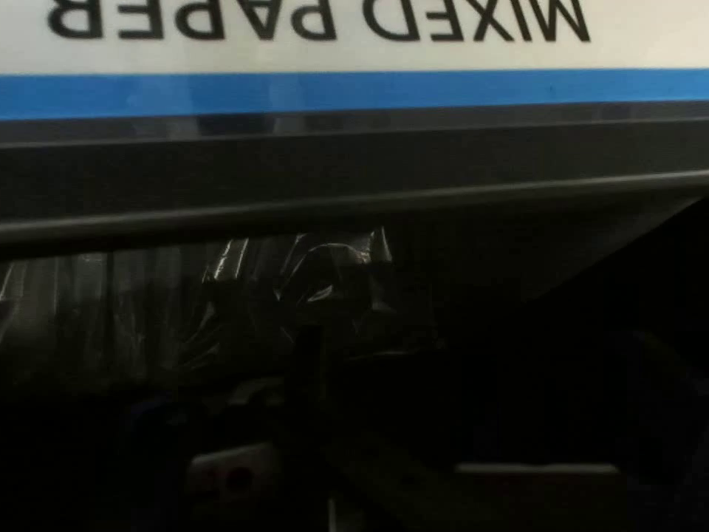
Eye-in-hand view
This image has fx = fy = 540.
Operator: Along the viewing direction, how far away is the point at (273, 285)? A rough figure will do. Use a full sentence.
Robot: The distance from the camera to the point at (273, 285) is 0.50 m.
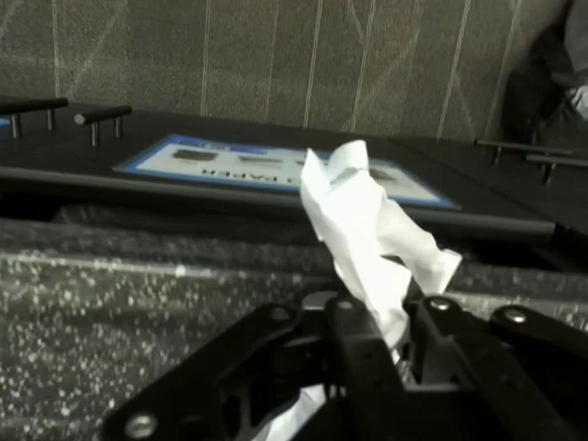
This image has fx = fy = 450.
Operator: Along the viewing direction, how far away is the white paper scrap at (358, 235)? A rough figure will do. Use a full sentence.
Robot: The distance from the camera to the white paper scrap at (358, 235) is 0.14 m.
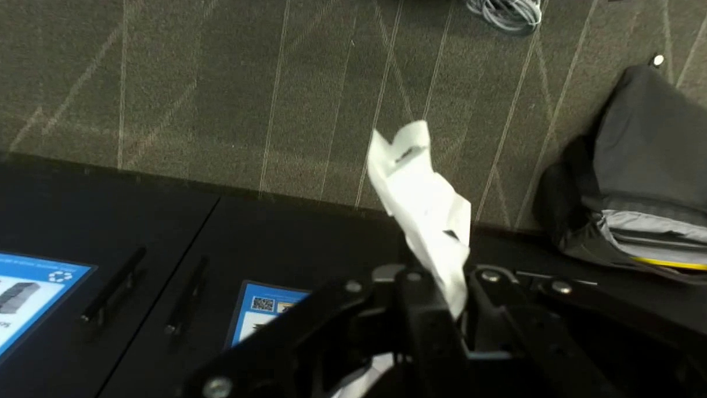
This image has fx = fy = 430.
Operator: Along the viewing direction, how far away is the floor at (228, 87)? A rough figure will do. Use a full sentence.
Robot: The distance from the camera to the floor at (228, 87) is 0.89 m.
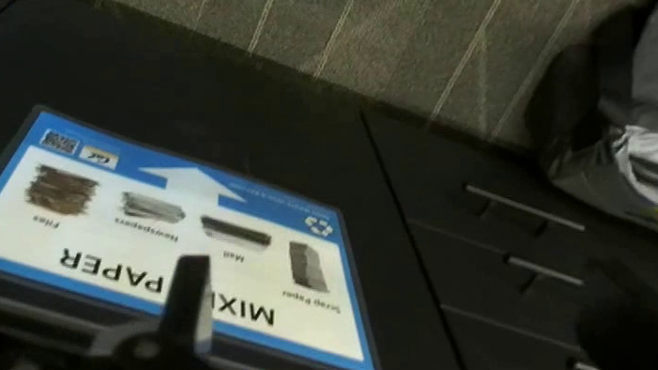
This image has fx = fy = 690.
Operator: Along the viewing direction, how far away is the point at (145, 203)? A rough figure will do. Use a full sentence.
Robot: The distance from the camera to the point at (145, 203) is 0.51 m.
